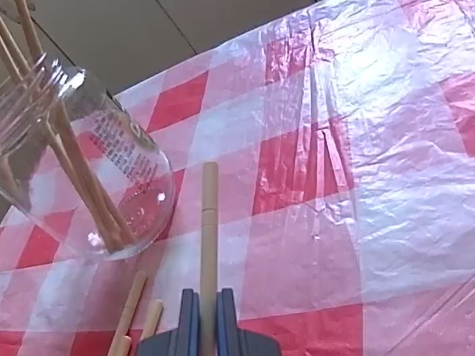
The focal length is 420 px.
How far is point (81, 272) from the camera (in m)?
0.264
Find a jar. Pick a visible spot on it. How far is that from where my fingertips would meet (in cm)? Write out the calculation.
Where the fingertips would meet: at (211, 316), depth ≈ 12.9 cm
Jar: at (61, 150), depth ≈ 19.7 cm
Forward = object depth - fingertip depth = 19.7 - 12.9 = 6.8 cm
Right of the fingertips ≈ -7.4 cm
Down from the fingertips ≈ -6.2 cm
Distance = √(forward² + right² + down²) = √(6.8² + (-7.4)² + (-6.2)²) = 11.8 cm
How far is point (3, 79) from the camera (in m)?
1.287
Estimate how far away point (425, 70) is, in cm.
19.7
